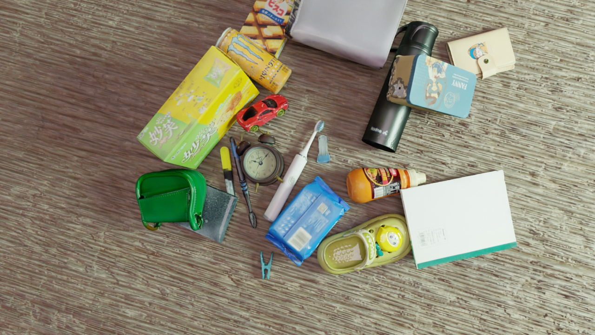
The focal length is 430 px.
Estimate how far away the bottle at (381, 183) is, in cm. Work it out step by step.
Opposite edges: (346, 181), (426, 181)
True span ≈ 15.2 cm
Span in the image = 426 - 346 = 80 px
Depth = focal length * true span / span in the image = 430 * 15.2 / 80 = 81.7 cm
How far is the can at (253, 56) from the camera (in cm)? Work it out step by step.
Opposite edges: (219, 37), (285, 83)
True span ≈ 15.6 cm
Span in the image = sqrt((285 - 219)^2 + (83 - 37)^2) = 80 px
Depth = focal length * true span / span in the image = 430 * 15.6 / 80 = 83.8 cm
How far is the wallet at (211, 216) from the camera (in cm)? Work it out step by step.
Opposite edges: (175, 222), (221, 242)
True span ≈ 9.8 cm
Span in the image = sqrt((221 - 175)^2 + (242 - 222)^2) = 50 px
Depth = focal length * true span / span in the image = 430 * 9.8 / 50 = 84.3 cm
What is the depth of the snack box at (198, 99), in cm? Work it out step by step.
Opposite edges: (237, 65), (160, 159)
True span ≈ 22.4 cm
Span in the image = sqrt((237 - 160)^2 + (159 - 65)^2) = 122 px
Depth = focal length * true span / span in the image = 430 * 22.4 / 122 = 79.0 cm
